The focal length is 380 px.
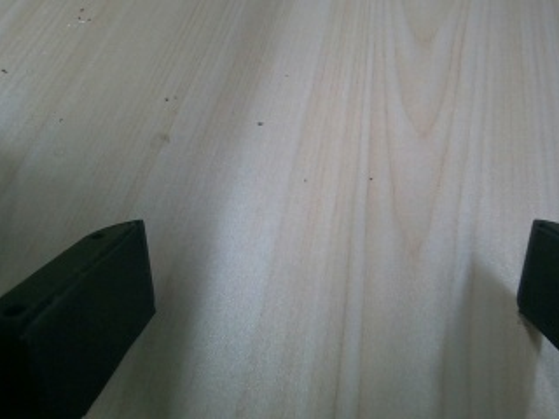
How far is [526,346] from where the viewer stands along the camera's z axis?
9.0 cm

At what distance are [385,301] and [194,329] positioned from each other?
0.049 meters

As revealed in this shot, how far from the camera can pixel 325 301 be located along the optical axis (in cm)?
9.7

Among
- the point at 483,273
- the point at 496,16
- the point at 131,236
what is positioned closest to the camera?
the point at 131,236

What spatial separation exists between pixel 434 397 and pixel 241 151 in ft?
0.279

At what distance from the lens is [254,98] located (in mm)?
129

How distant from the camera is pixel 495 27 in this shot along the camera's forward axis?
0.141 meters

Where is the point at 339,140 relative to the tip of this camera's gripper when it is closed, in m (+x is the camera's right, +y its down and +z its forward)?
(0.004, -0.029, 0.007)

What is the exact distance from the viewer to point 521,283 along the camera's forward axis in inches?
3.56

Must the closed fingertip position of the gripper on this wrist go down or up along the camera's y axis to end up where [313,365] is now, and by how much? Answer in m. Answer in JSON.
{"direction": "down", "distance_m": 0.030}

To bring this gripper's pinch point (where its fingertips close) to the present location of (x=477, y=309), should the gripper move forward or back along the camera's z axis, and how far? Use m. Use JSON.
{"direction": "back", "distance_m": 0.018}

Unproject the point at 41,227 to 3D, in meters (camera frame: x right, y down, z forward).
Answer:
(-0.067, 0.005, 0.110)

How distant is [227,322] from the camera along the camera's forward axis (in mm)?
96

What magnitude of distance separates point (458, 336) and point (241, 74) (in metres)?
0.107

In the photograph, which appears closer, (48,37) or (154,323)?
(154,323)

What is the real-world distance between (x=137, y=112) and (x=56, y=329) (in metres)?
0.085

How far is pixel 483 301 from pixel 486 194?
3.3 cm

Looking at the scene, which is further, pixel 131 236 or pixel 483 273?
pixel 483 273

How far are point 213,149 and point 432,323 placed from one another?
0.263 feet

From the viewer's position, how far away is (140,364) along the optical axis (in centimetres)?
9.2

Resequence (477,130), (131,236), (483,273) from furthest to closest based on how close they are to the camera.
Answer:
(477,130)
(483,273)
(131,236)

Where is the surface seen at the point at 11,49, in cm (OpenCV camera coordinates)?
(-9.8, -5.9, 14.3)

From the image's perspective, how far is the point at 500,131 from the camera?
0.392 feet

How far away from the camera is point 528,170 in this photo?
0.370 feet

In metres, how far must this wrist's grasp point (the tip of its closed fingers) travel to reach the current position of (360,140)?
0.032

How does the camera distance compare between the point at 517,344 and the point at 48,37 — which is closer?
the point at 517,344

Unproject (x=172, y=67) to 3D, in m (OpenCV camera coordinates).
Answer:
(-0.038, -0.051, 0.137)
